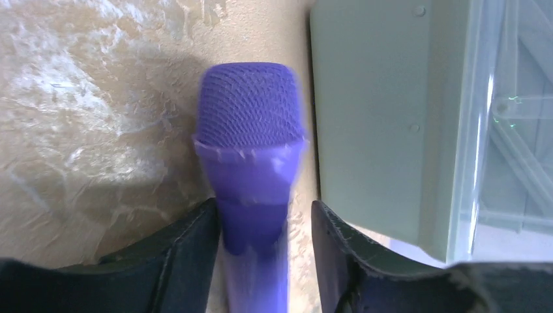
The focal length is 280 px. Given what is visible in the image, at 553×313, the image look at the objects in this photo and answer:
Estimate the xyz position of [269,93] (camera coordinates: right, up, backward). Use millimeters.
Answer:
(-4, 24, -107)

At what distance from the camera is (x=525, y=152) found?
0.163 meters

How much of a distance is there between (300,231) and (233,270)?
112mm

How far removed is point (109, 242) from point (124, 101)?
56 mm

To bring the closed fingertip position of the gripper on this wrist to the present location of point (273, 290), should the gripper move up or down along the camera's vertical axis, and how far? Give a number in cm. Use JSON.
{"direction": "down", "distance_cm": 4.3}

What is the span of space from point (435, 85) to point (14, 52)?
193mm

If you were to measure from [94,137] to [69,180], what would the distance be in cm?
1.7

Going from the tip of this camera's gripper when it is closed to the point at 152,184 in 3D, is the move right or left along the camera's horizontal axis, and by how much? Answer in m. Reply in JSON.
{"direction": "left", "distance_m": 0.049}

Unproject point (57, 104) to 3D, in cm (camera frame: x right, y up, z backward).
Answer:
(-7.4, 1.8, -9.3)

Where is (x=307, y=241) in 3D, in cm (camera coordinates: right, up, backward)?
(2.5, -7.6, -25.6)

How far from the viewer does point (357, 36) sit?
19.1 centimetres

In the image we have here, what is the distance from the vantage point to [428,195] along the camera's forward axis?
0.191 m

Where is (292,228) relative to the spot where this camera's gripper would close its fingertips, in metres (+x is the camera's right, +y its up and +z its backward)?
(0.018, -0.034, -0.084)

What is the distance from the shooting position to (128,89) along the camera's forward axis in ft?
0.367

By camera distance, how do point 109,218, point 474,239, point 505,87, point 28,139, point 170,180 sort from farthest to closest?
point 474,239 → point 505,87 → point 170,180 → point 109,218 → point 28,139

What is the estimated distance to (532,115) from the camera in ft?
0.511

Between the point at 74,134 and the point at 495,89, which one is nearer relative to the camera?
the point at 74,134

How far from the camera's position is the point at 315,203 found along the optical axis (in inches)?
5.29

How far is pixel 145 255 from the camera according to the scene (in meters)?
0.074

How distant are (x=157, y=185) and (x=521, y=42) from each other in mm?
199

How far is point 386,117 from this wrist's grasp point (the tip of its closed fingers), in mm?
106

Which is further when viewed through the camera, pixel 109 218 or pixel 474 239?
pixel 474 239

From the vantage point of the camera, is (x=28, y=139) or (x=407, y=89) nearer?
(x=28, y=139)

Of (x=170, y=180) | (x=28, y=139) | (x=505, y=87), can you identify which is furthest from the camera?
(x=505, y=87)

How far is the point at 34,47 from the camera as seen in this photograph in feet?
0.285

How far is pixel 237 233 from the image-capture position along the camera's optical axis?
0.128 meters

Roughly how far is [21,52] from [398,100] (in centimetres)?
18.6
